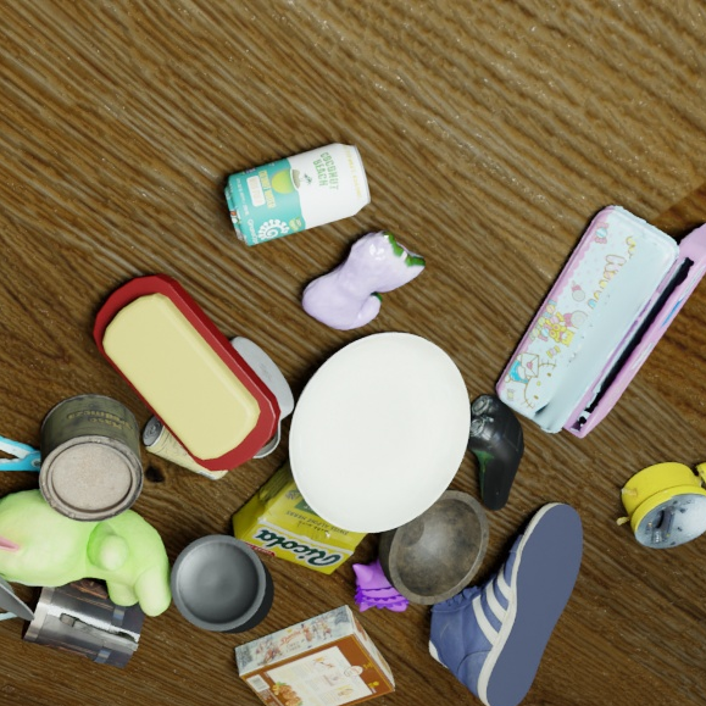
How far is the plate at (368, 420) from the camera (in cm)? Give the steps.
Edges: (379, 332), (379, 532)
Real size parallel to the image plane ≈ 17.9 cm
Size in the image = 532 - 332 = 200 px
Focal length ≈ 1120 px
Distance from the camera = focal length × real size / size in the image = 1120 × 17.9 / 200 = 100.2 cm
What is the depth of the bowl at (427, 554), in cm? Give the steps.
Edges: (387, 578), (486, 511)
Real size parallel to the image plane ≈ 12.1 cm
Size in the image = √((486 - 387)² + (578 - 511)²) = 120 px
Distance from the camera = focal length × real size / size in the image = 1120 × 12.1 / 120 = 112.9 cm
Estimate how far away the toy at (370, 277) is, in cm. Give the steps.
Edges: (318, 321), (399, 242)
Real size parallel to the image plane ≈ 9.3 cm
Size in the image = √((399 - 318)² + (321 - 242)²) = 113 px
Distance from the camera = focal length × real size / size in the image = 1120 × 9.3 / 113 = 92.2 cm
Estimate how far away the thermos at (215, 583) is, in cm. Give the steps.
Edges: (169, 583), (273, 583)
Real size parallel to the image plane ≈ 10.1 cm
Size in the image = 273 - 169 = 104 px
Distance from the camera = focal length × real size / size in the image = 1120 × 10.1 / 104 = 108.8 cm
